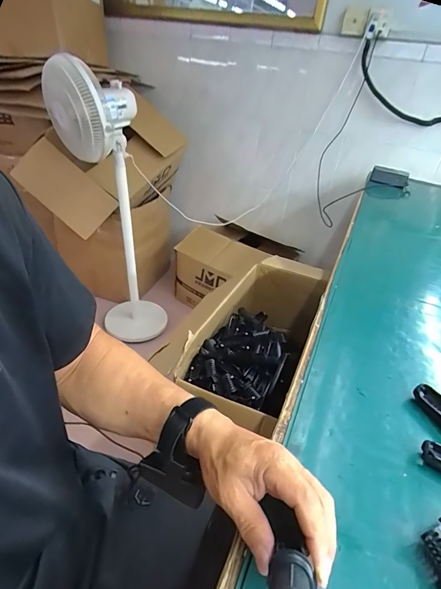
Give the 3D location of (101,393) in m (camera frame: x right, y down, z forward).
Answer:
(-0.133, 0.111, 0.386)

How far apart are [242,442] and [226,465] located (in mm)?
23

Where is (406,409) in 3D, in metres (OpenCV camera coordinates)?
(0.246, 0.151, 0.455)

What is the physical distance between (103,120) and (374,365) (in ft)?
3.225

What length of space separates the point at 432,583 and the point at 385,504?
0.209 feet

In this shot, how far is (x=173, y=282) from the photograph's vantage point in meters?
1.889

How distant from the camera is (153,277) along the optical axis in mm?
1943

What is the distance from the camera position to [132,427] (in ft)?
1.224

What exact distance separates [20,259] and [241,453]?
0.784 feet

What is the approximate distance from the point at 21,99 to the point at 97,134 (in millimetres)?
516

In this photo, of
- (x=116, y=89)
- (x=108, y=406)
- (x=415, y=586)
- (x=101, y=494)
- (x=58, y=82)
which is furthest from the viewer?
(x=116, y=89)

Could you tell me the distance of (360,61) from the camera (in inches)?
55.17

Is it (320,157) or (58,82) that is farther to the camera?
(320,157)

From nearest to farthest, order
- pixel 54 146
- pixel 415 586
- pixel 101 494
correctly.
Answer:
pixel 415 586, pixel 101 494, pixel 54 146

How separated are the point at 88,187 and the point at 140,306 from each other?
0.605 meters

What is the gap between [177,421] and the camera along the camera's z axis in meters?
0.340

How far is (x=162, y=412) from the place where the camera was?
0.359 m

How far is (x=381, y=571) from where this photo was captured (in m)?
0.295

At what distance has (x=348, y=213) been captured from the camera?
138.1 cm

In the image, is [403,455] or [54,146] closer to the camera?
[403,455]

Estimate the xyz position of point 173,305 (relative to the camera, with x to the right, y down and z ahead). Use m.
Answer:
(-0.260, 0.061, 1.889)

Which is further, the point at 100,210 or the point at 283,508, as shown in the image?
the point at 100,210

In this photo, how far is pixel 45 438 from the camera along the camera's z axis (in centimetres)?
33.0
